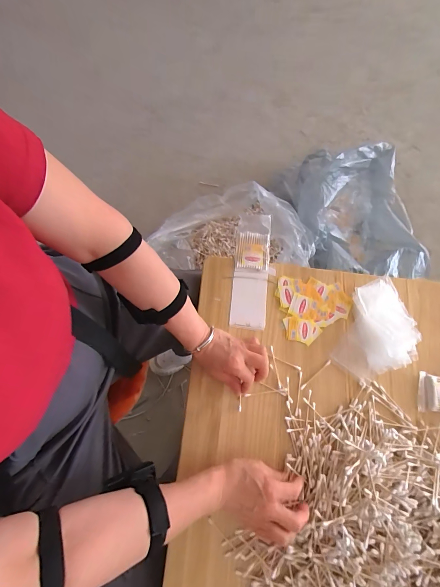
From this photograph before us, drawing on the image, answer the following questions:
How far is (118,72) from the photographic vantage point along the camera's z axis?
51.98 inches

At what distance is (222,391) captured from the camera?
0.479m

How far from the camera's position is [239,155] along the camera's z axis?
1.277m

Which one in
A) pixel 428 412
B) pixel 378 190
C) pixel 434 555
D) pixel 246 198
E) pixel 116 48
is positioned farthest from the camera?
pixel 116 48

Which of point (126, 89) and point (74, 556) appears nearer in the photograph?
point (74, 556)

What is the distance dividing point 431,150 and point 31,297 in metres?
1.591

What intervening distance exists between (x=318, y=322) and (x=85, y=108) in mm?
1531

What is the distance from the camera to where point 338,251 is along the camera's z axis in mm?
907

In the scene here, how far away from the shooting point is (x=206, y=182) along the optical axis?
121.5cm

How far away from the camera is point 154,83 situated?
4.284 feet

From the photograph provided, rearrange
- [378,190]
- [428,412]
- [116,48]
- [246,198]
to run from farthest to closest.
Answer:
[116,48], [378,190], [246,198], [428,412]

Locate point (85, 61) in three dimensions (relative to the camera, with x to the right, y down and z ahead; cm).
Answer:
(-60.8, -105.0, 133.4)

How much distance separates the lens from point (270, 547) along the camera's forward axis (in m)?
0.401

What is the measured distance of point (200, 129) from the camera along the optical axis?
143.5 centimetres

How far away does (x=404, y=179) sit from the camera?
121.4 cm

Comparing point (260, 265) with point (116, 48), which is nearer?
point (260, 265)

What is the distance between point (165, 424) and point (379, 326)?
69.6cm

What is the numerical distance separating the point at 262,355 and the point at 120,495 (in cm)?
25.2

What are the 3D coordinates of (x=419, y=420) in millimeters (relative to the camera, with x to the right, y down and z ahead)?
(322, 205, 475)

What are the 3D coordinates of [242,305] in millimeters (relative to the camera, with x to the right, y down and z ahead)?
(39, 22, 510)

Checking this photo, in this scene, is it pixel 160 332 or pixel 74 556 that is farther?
pixel 160 332

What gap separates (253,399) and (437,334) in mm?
337

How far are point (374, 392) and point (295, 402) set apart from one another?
0.426 feet
